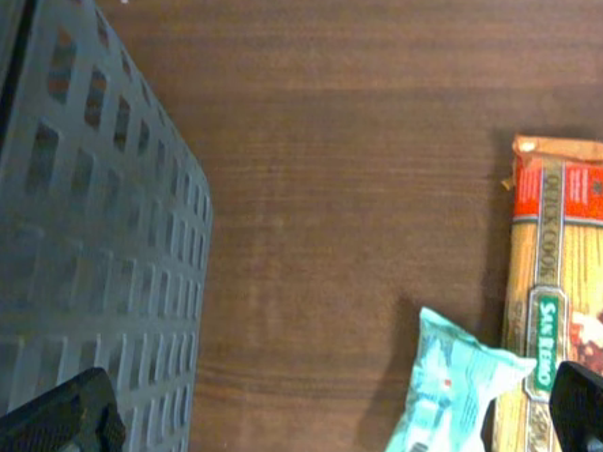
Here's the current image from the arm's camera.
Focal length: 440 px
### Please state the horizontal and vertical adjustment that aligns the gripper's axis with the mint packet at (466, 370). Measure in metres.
Go 0.09 m to the right and 0.15 m down.

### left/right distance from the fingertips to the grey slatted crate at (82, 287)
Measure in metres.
Around 0.10 m to the left.

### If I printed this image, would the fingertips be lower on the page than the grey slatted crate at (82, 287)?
Yes.

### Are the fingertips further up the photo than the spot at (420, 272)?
No.

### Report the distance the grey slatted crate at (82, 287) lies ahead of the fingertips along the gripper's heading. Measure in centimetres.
That'd be 8 cm.

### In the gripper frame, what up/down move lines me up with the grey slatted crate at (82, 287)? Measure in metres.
Move 0.03 m down.

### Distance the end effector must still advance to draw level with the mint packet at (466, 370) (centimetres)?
Approx. 16 cm.

